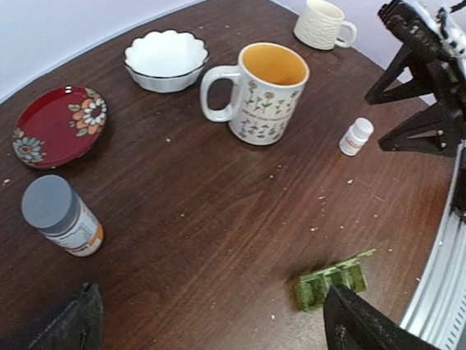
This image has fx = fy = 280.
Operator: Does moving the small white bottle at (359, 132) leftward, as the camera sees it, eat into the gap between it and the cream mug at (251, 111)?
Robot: yes
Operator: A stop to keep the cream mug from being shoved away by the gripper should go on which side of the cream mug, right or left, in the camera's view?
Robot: right
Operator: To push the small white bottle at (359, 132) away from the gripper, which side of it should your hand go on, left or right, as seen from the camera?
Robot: left
